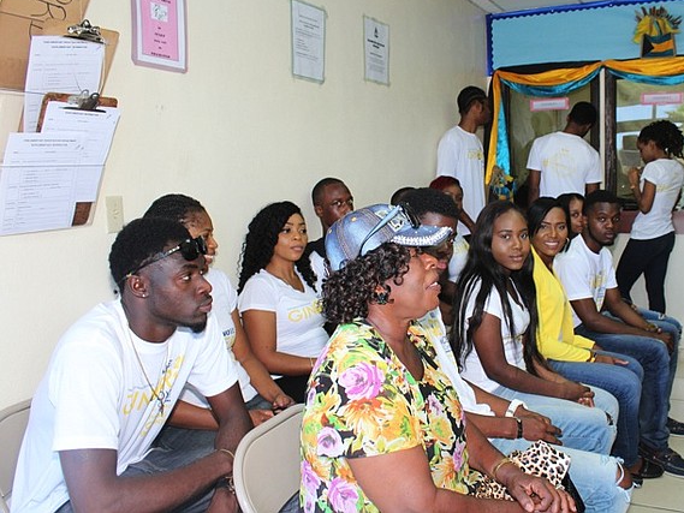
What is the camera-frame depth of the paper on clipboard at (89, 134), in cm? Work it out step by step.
Edge pixels: (40, 130), (116, 130)
Physical span across the line of sight ~ 22.3 cm
Span in pixels = 116 - 40 = 76 px
Focal length ~ 690 px
Depth = focal length * physical span / span in pixels = 690 * 22.3 / 76 = 202.5 cm
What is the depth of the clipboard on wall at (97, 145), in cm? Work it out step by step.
Edge pixels: (100, 95), (72, 226)
Physical span across the line of sight ~ 39.3 cm
Span in pixels = sqrt((100 - 72)**2 + (226 - 95)**2) = 134 px
Depth = focal length * physical span / span in pixels = 690 * 39.3 / 134 = 202.4 cm
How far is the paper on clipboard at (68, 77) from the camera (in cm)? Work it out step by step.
Edge pixels: (35, 35), (35, 132)
Physical span across the line of sight ~ 27.2 cm
Span in pixels = 132 - 35 = 97 px
Depth = focal length * physical span / span in pixels = 690 * 27.2 / 97 = 193.5 cm
